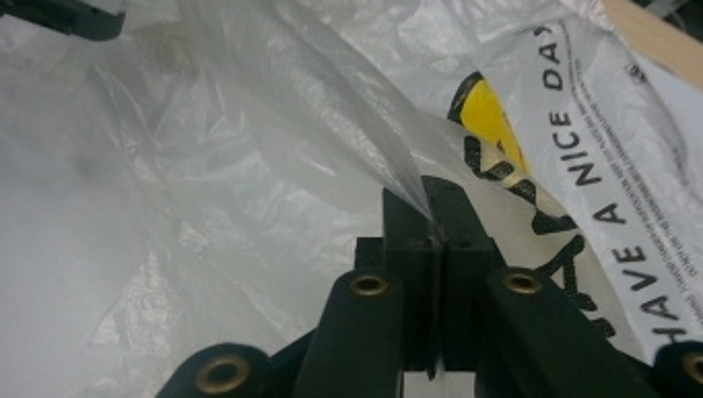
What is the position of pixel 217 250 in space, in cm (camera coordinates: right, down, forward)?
(-7.2, 2.8, 25.1)

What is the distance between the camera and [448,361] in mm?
81

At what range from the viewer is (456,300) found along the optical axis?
7.8cm

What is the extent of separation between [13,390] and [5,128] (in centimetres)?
16.2

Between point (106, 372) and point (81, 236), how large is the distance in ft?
0.261

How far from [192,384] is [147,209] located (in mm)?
233

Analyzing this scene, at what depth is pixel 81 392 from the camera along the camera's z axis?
223 mm

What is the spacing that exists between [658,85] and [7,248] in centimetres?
45.4

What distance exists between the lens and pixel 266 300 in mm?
238

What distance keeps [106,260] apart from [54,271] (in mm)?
26

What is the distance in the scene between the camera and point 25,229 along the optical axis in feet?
0.864

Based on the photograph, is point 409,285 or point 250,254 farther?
point 250,254

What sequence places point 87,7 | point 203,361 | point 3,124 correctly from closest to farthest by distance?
point 203,361, point 87,7, point 3,124

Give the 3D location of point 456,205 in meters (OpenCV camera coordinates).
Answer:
(0.023, 0.001, 0.096)

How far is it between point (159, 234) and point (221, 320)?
0.064 meters

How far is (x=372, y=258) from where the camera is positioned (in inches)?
3.51

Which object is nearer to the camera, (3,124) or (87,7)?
(87,7)

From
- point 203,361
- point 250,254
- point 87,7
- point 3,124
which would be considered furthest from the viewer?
point 3,124

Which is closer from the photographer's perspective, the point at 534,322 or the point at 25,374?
the point at 534,322

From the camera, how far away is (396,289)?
0.071 metres

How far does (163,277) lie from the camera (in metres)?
0.248

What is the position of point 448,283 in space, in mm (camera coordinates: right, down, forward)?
(17, 15, 78)

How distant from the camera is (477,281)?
3.06 inches
